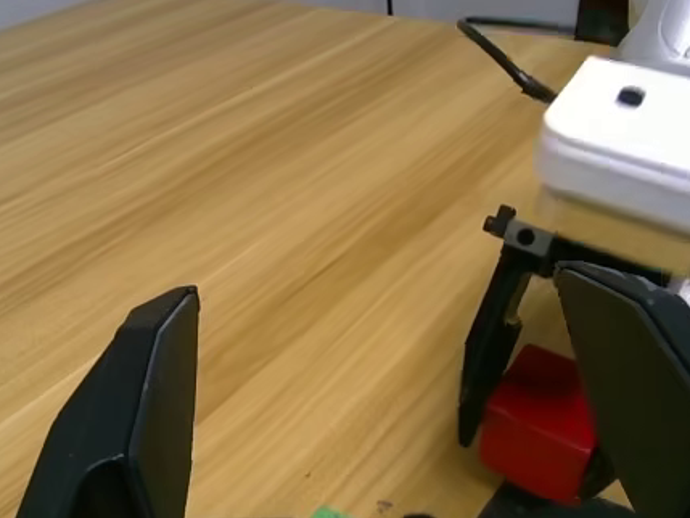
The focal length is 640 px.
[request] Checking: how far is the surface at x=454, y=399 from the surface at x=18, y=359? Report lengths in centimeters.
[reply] 25.4 centimeters
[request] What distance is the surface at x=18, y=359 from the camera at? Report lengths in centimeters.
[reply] 36.6 centimeters
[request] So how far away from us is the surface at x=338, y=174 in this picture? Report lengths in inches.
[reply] 20.8 inches
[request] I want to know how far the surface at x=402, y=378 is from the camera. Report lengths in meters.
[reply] 0.347 meters
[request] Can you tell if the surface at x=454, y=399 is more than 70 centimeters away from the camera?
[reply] no
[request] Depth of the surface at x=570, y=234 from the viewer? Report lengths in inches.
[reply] 8.5 inches
